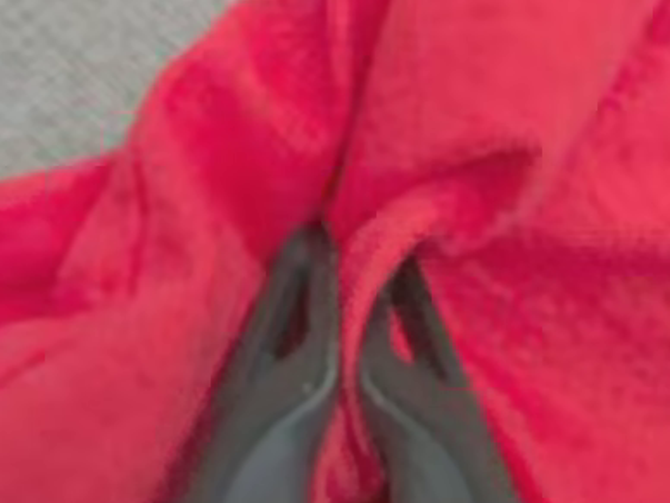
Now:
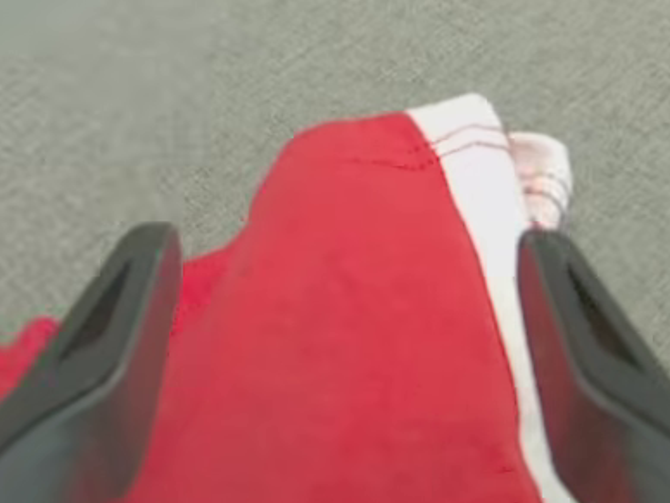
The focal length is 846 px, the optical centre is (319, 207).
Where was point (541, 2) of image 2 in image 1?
out of view
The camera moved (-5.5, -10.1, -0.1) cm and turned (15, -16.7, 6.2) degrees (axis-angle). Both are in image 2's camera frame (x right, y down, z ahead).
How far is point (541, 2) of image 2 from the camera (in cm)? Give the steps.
In image 1: out of view, so can't triangulate
Estimated depth ~ 27.4 cm
